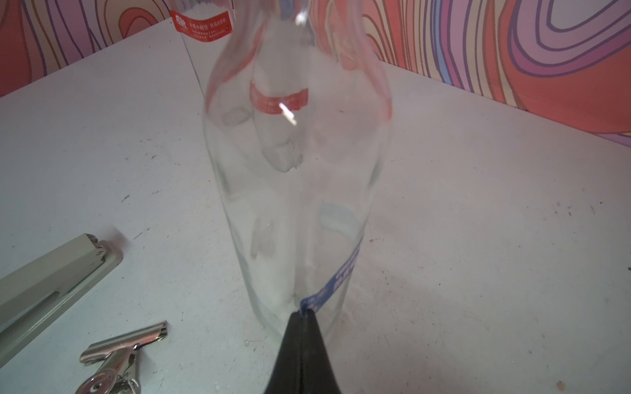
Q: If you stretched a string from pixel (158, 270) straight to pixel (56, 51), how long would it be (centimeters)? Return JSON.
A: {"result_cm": 50.4}
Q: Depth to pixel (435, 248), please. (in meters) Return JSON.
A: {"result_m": 0.254}
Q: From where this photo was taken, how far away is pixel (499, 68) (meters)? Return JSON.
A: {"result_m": 0.398}
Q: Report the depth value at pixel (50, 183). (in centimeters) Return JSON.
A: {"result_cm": 28.1}
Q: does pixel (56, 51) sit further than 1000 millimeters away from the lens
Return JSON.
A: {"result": false}
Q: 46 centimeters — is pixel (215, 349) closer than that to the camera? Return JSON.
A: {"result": true}
